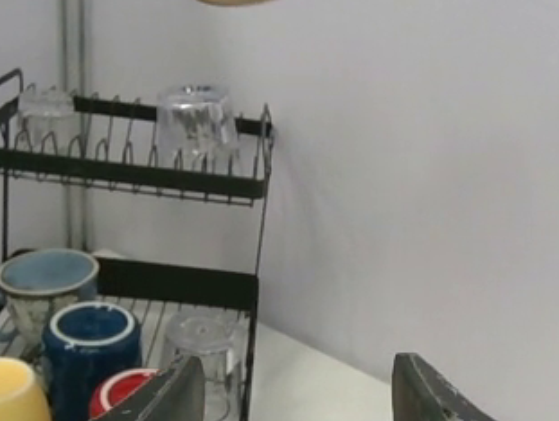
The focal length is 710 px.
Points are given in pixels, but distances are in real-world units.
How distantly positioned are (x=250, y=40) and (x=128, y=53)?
19.1 centimetres

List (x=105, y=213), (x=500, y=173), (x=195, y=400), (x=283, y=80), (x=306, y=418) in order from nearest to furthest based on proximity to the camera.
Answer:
(x=195, y=400)
(x=500, y=173)
(x=306, y=418)
(x=283, y=80)
(x=105, y=213)

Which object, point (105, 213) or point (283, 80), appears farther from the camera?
point (105, 213)

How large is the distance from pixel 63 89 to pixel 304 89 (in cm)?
35.4

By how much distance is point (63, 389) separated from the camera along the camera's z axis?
59.3 centimetres

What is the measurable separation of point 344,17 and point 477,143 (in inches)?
7.19

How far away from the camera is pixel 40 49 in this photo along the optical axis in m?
0.895

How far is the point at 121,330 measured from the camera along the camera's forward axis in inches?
24.00

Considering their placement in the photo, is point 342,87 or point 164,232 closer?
point 342,87

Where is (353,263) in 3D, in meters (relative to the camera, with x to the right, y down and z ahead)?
(0.081, 0.058, 0.764)

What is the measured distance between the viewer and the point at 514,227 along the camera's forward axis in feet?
2.119

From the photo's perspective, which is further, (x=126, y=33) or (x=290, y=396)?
(x=126, y=33)

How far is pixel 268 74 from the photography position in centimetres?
77.7

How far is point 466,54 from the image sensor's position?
641mm

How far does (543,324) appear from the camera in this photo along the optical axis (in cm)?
64.8

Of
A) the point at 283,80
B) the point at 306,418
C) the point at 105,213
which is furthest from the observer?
the point at 105,213

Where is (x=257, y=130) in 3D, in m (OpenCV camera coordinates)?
(-0.023, -0.086, 0.784)

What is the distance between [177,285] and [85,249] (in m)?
0.243

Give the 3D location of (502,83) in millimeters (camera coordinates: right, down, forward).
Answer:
(198, -112, 627)

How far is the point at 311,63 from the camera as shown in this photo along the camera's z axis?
29.17 inches

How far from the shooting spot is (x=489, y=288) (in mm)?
673

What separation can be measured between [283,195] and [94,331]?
0.282 meters

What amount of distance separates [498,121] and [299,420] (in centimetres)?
34.4
